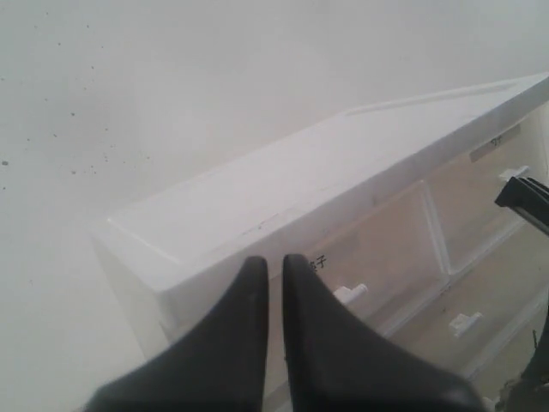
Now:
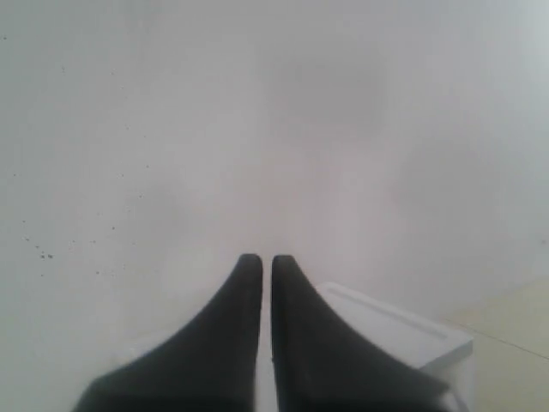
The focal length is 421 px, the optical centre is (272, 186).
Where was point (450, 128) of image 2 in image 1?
out of view
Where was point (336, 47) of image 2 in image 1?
out of view
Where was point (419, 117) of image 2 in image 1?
out of view
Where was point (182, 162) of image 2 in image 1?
out of view
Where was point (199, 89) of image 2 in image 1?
out of view
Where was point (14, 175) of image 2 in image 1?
out of view
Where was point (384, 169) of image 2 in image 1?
out of view
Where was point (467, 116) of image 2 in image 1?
out of view
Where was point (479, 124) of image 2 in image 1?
out of view
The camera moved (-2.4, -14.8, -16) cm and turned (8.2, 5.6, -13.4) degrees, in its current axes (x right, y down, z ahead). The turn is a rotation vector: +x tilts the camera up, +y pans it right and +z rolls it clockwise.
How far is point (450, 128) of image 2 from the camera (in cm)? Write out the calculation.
Match in image 1: out of view, so can't triangulate
Depth by eye ≈ 89.8 cm
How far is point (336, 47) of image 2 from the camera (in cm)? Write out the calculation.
Match in image 1: out of view, so can't triangulate
Depth by eye ≈ 73.6 cm
